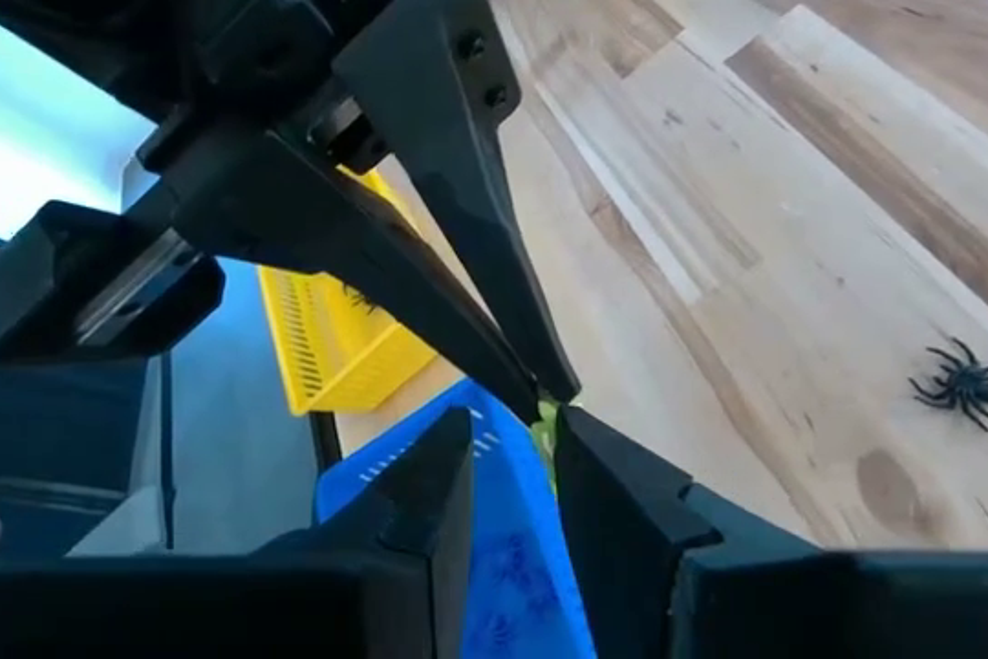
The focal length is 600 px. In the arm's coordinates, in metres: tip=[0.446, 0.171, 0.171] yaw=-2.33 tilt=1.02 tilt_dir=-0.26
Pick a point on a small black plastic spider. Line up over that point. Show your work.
Small black plastic spider: pixel (970, 390)
Where the gripper would land: (765, 543)
Offset right in the picture: about 0.078 m
Offset up in the picture: about 0.045 m
Picture right, in the arm's axes = (cos(yaw), sin(yaw)) = (cos(-2.33), sin(-2.33)) = (-0.688, -0.725)
Picture up, in the arm's axes = (-sin(yaw), cos(yaw)) = (0.725, -0.688)
Move = offset right * picture right + offset up * picture up = 0.078 * (-0.688, -0.725) + 0.045 * (0.725, -0.688) = (-0.021, -0.088) m
New position = tip + move = (0.446, 0.171) + (-0.021, -0.088) = (0.425, 0.083) m
Length of the move = sqrt((-0.021)^2 + (-0.088)^2) = 0.090 m
Lined up before the move (within 0.02 m)? 0.090 >= 0.02, so no
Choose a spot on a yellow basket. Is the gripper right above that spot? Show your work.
Yellow basket: pixel (355, 381)
Where the gripper would land: (765, 543)
Offset right in the picture: about -0.183 m
Offset up in the picture: about 0.097 m
Picture right, in the arm's axes = (cos(yaw), sin(yaw)) = (cos(-2.33), sin(-2.33)) = (-0.688, -0.725)
Picture up, in the arm's axes = (-sin(yaw), cos(yaw)) = (0.725, -0.688)
Move = offset right * picture right + offset up * picture up = -0.183 * (-0.688, -0.725) + 0.097 * (0.725, -0.688) = (0.196, 0.066) m
New position = tip + move = (0.446, 0.171) + (0.196, 0.066) = (0.642, 0.237) m
Length of the move = sqrt(0.196^2 + 0.066^2) = 0.207 m
Lined up (within 0.02 m)? 0.207 >= 0.02, so no
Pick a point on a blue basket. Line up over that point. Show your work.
Blue basket: pixel (522, 615)
Where the gripper would land: (765, 543)
Offset right in the picture: about -0.111 m
Offset up in the picture: about -0.023 m
Picture right, in the arm's axes = (cos(yaw), sin(yaw)) = (cos(-2.33), sin(-2.33)) = (-0.688, -0.725)
Picture up, in the arm's axes = (-sin(yaw), cos(yaw)) = (0.725, -0.688)
Move = offset right * picture right + offset up * picture up = -0.111 * (-0.688, -0.725) + (-0.023) * (0.725, -0.688) = (0.060, 0.096) m
New position = tip + move = (0.446, 0.171) + (0.060, 0.096) = (0.506, 0.267) m
Length of the move = sqrt(0.060^2 + 0.096^2) = 0.113 m
Lined up before the move (within 0.02 m)? 0.113 >= 0.02, so no
